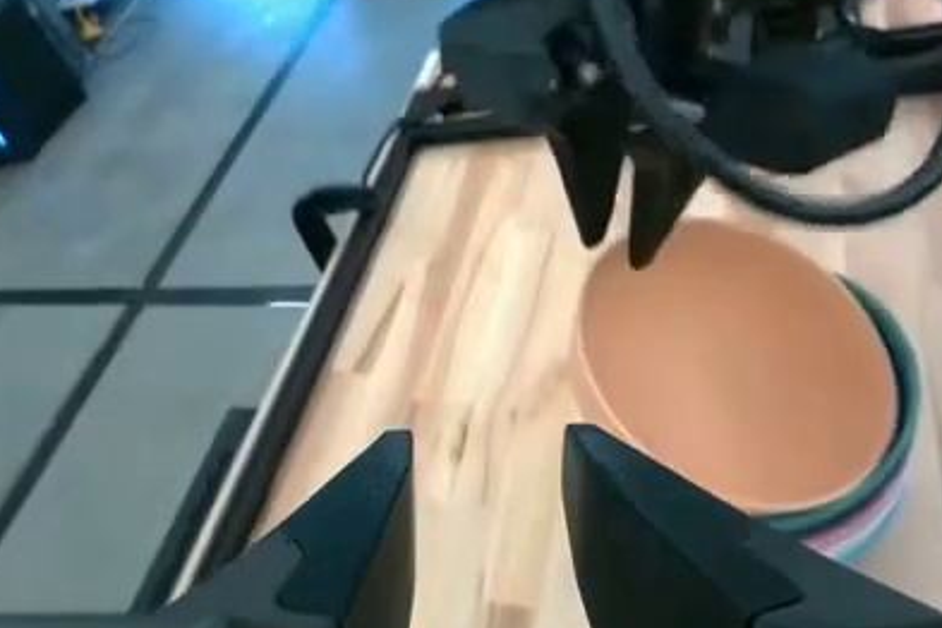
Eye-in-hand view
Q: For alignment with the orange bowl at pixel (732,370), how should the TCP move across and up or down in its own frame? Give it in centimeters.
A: 15.2 centimeters to the right; 10.0 centimeters down
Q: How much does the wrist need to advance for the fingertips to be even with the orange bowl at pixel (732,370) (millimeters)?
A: 267 millimeters
